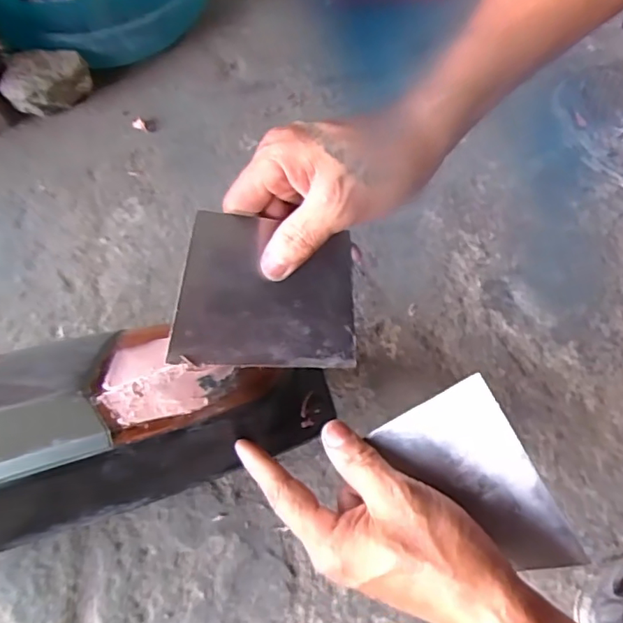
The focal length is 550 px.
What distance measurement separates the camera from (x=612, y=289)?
51.3 centimetres

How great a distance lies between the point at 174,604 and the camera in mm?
402

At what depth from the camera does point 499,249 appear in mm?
533

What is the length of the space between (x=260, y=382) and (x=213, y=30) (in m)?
0.495

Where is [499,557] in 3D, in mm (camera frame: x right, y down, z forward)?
(95, 124, 276)

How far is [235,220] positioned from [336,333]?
9.8cm

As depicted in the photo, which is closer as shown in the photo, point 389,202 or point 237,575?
point 389,202

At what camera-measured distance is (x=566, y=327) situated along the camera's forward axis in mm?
501

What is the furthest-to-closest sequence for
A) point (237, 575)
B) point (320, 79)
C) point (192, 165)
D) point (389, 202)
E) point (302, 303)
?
point (320, 79) → point (192, 165) → point (237, 575) → point (302, 303) → point (389, 202)

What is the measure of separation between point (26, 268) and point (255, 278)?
0.304 meters

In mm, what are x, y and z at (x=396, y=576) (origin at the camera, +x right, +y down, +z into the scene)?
(43, 134, 275)

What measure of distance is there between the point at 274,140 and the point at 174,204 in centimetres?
27.6

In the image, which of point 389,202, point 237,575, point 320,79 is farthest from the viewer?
point 320,79

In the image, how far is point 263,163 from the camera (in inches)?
12.10

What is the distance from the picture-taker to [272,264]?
32.5cm

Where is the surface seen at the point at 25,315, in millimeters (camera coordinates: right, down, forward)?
(-263, 4, 504)

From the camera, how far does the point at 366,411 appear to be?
0.461 meters

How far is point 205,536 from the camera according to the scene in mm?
420

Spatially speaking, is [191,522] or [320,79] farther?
[320,79]

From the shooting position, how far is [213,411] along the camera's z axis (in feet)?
1.105

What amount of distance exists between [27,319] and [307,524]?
0.344 m

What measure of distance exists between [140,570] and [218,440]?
14.9 cm

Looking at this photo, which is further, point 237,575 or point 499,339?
point 499,339
